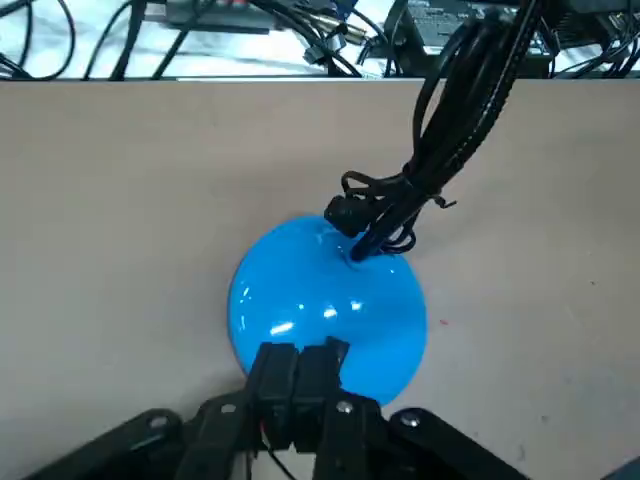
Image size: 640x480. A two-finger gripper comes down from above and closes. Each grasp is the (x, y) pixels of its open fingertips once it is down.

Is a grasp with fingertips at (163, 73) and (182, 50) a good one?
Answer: No

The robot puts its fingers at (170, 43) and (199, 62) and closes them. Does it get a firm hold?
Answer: Yes

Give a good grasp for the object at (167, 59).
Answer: [[166, 48], [193, 68]]

